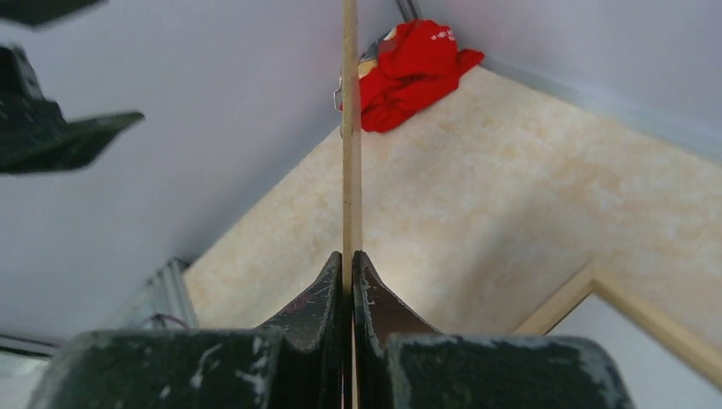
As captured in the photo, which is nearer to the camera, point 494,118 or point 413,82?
point 494,118

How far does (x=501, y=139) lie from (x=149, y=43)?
0.564 m

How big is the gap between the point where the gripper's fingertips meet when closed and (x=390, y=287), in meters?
0.398

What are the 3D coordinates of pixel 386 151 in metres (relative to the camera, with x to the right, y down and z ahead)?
(0.046, -0.101, 0.667)

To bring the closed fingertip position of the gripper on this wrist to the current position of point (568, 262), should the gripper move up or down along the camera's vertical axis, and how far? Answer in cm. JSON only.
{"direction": "down", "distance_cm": 4.7}

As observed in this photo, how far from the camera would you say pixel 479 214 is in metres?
0.525

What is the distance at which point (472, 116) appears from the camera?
61.7cm

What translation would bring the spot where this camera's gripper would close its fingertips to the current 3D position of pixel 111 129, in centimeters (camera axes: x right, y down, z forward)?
(-18.3, -7.8, 12.3)

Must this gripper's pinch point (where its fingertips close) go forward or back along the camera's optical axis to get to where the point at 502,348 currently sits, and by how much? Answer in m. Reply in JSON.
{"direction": "back", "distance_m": 0.116}

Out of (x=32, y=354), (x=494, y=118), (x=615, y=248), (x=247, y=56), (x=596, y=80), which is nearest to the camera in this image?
(x=615, y=248)

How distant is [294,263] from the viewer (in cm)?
63.7

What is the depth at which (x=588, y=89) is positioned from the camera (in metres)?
0.535

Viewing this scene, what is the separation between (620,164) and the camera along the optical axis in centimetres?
46.9

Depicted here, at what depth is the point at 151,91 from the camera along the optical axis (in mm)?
601

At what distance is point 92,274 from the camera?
72.4cm

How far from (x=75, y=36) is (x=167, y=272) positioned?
0.465 m

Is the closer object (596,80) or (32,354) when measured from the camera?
(596,80)

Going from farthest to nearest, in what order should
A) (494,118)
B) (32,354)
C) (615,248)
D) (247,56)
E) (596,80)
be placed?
(32,354)
(247,56)
(494,118)
(596,80)
(615,248)

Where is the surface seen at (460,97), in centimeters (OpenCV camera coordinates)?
(17.5, -19.4, 65.1)

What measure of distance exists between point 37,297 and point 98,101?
0.411 metres

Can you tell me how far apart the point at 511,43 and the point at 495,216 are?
0.303 metres

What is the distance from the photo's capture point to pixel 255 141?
75.7cm

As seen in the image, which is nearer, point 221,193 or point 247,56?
point 247,56

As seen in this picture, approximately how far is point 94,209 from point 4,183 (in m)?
0.123

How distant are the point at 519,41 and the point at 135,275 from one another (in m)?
0.864

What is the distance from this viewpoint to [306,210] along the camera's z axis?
0.688 metres

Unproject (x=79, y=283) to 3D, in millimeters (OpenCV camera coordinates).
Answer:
(-558, 151, 720)
